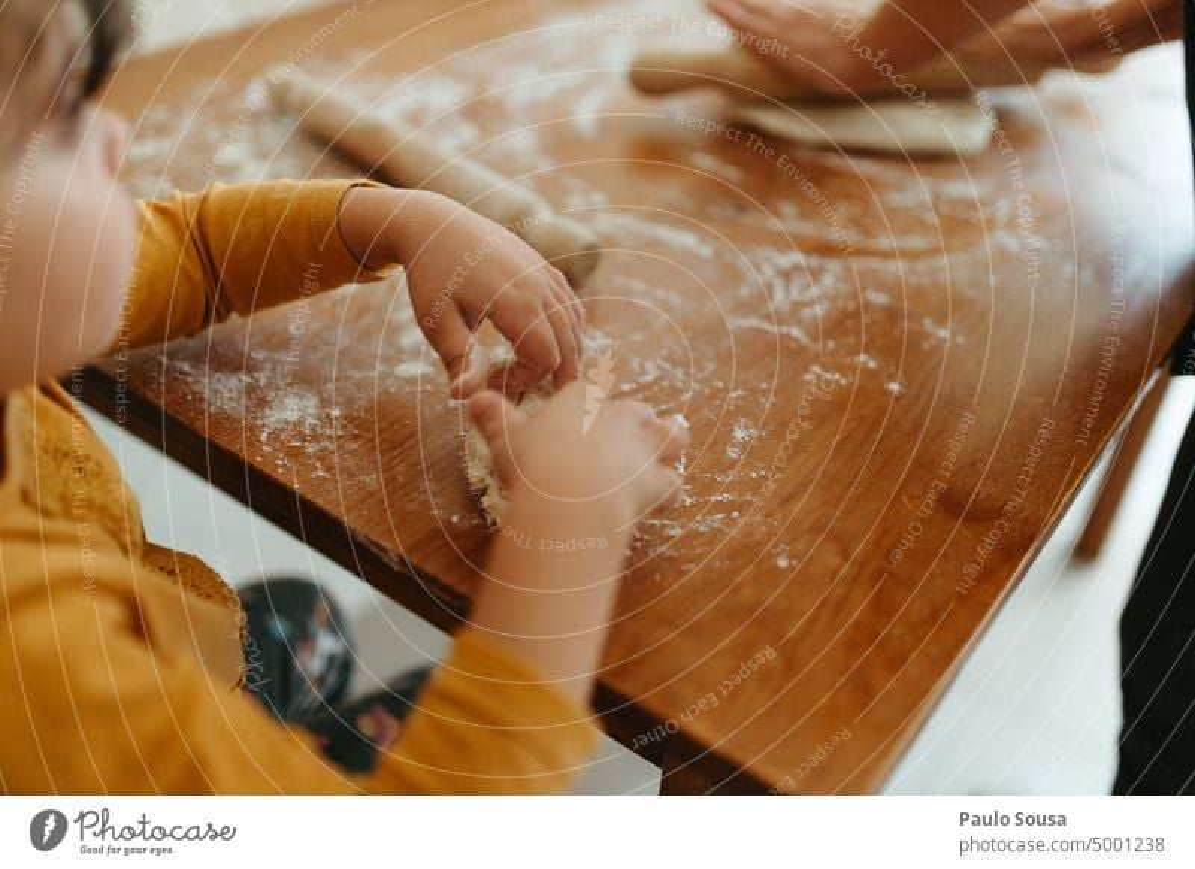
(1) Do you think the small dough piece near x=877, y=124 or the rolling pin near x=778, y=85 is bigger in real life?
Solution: The rolling pin.
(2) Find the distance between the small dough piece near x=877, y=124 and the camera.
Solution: Approx. 41.0 inches.
